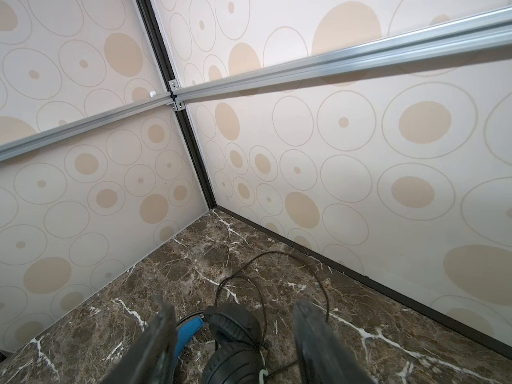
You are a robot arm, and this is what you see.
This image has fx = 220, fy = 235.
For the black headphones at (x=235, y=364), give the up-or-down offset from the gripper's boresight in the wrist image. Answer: down: 26.9 centimeters
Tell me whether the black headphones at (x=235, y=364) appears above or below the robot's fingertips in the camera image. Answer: below
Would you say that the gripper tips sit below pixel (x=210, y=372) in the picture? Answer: no
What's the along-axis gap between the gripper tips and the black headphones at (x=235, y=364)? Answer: 11.2 centimeters
